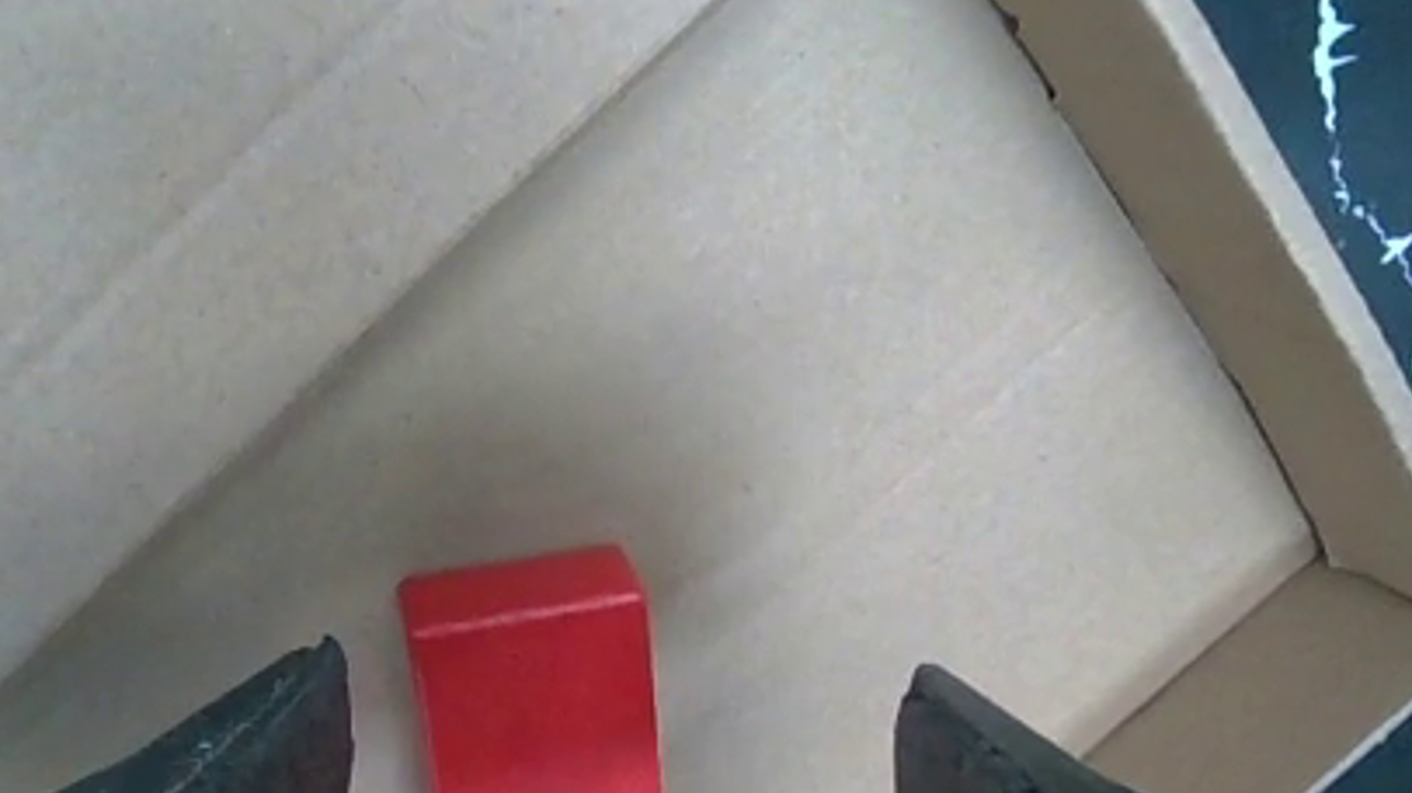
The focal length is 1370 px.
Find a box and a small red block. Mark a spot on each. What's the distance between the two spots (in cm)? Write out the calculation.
Box: pixel (954, 363), depth ≈ 17.6 cm
Small red block: pixel (530, 652), depth ≈ 16.0 cm
Gap in the image plane ≈ 6.4 cm
Depth gap = 17.6 - 16.0 = 1.6 cm
Total distance = sqrt(gap in the image plane^2 + depth gap^2) = sqrt(6.4^2 + 1.6^2) = 6.6 cm
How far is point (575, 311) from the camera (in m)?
0.160
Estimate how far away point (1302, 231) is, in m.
0.145
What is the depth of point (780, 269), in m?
0.164
